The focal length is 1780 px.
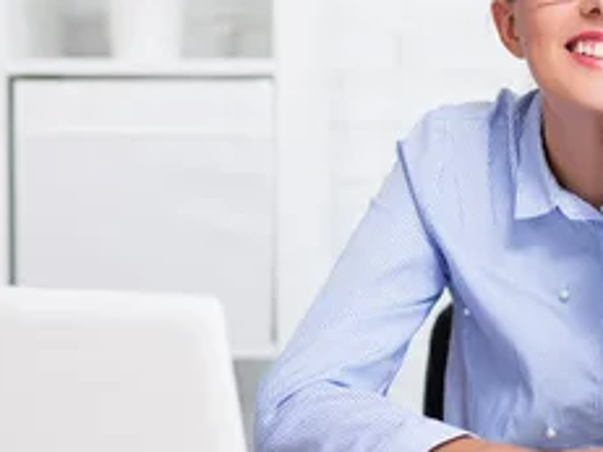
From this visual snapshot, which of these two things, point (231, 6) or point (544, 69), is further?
point (231, 6)

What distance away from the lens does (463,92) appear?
116 inches

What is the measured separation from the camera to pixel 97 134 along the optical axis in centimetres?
268

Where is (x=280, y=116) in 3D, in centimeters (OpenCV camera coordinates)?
(-3, -16, 264)

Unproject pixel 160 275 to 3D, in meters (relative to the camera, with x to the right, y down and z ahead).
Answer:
(-0.21, 0.07, 2.68)

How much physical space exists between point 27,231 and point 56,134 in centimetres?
15

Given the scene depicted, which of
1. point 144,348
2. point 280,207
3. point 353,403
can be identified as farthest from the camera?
point 280,207

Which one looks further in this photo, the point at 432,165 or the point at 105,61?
the point at 105,61

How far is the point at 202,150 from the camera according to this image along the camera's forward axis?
8.74ft

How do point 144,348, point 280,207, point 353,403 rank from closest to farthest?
point 144,348, point 353,403, point 280,207

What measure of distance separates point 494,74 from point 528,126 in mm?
1129

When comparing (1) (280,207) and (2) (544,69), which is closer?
(2) (544,69)

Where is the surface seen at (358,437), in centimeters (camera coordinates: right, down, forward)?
(5, 18, 150)

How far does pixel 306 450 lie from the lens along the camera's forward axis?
155 cm

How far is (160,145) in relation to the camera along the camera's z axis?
2.67 meters

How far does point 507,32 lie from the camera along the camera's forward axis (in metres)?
1.81

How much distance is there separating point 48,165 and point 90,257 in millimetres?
149

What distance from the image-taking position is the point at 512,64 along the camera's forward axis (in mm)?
2929

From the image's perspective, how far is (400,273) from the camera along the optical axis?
5.83 ft

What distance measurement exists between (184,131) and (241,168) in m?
0.10

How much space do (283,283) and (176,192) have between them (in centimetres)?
21

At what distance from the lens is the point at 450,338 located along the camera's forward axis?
6.40 ft

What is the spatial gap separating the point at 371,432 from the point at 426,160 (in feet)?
1.34
